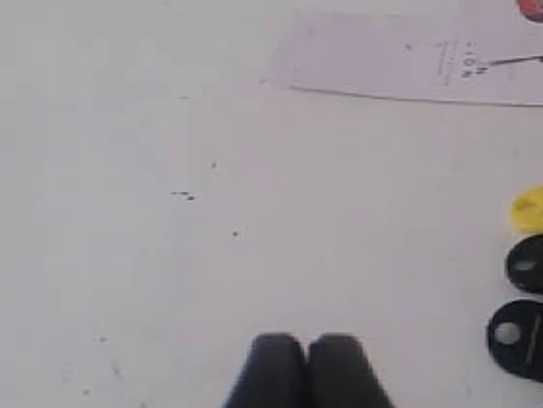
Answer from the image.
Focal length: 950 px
What is the distance between the camera and the spot at (497, 185)? A rough figure will do.
The distance between the lens and the spot at (497, 185) is 31cm.

So which is further, the spot at (491, 47) or the spot at (117, 311)?
For the spot at (491, 47) versus the spot at (117, 311), the deeper object is the spot at (491, 47).

Using depth, how far is the spot at (53, 214) from the spot at (491, 47)? A rough figure will do.
In the real scene, the spot at (53, 214) and the spot at (491, 47) are separated by 17cm, point to point.

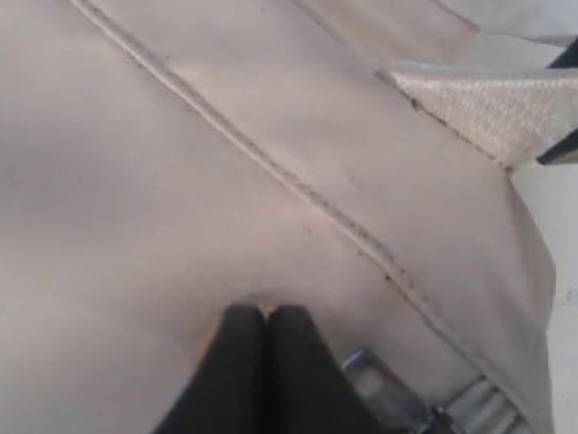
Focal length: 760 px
What is the distance between the camera and the spot at (334, 381)? A rough figure will do.
The distance between the lens and the spot at (334, 381) is 9cm.

So which is further, the spot at (577, 391) or the spot at (288, 315)?
For the spot at (577, 391) versus the spot at (288, 315), the deeper object is the spot at (577, 391).

Using depth, how far is the spot at (493, 45) from the spot at (120, 187)? A rough figure will do.
In the real scene, the spot at (493, 45) and the spot at (120, 187) are separated by 19cm, point to point.

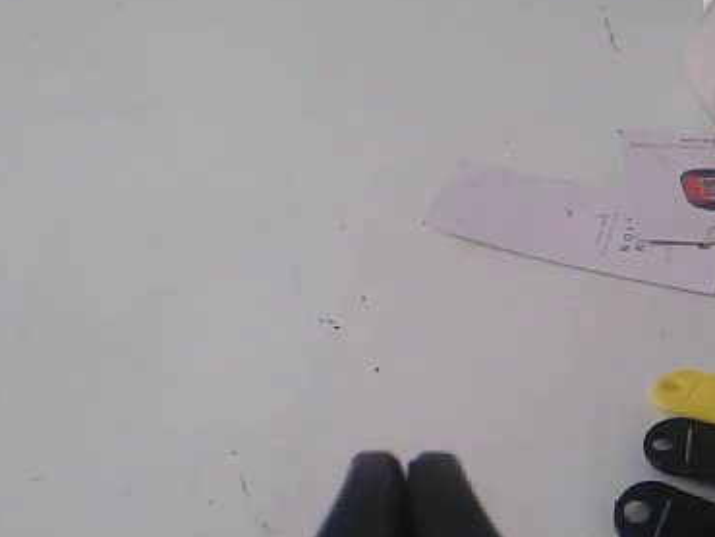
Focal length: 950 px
What is the distance between the camera and the spot at (200, 145)? A rough figure will do.
The distance between the lens and the spot at (200, 145) is 42cm.

So which is further, the spot at (399, 31) or the spot at (360, 362)?
For the spot at (399, 31) versus the spot at (360, 362), the deeper object is the spot at (399, 31).

Using depth, how far is the spot at (399, 31) from the spot at (360, 362)? A rough figure will do.
In the real scene, the spot at (399, 31) and the spot at (360, 362) are separated by 22cm, point to point.

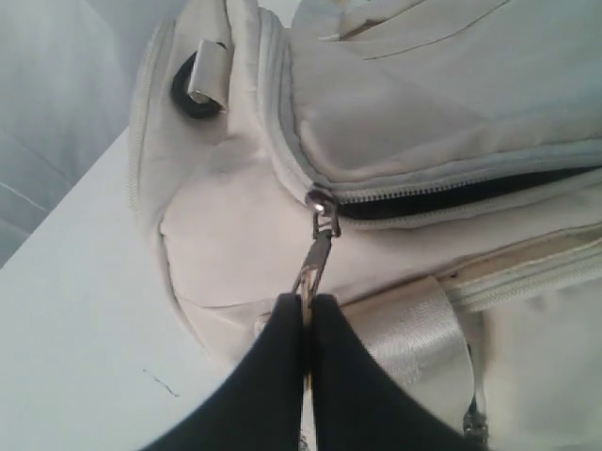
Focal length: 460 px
What is the distance between the camera and the spot at (112, 213)? A rough figure will do.
The distance between the lens and the spot at (112, 213) is 50cm.

So which is further, the spot at (91, 283) or the spot at (231, 288)?
For the spot at (91, 283) versus the spot at (231, 288), the deeper object is the spot at (91, 283).

Using depth, how far is the spot at (225, 363) from the spot at (91, 283)? A rough figure will do.
In the real scene, the spot at (225, 363) and the spot at (91, 283) are separated by 30cm, point to point.

